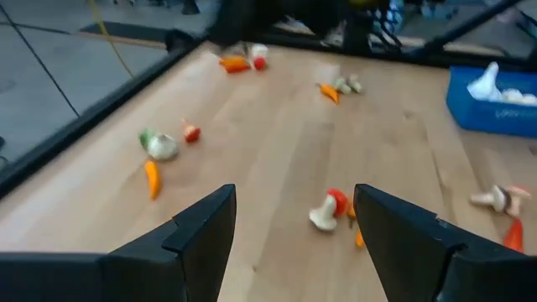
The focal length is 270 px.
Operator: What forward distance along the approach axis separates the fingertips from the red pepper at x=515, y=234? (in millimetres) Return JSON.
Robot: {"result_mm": 135}
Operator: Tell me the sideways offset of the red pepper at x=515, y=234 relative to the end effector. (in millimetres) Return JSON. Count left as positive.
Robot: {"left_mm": -240}
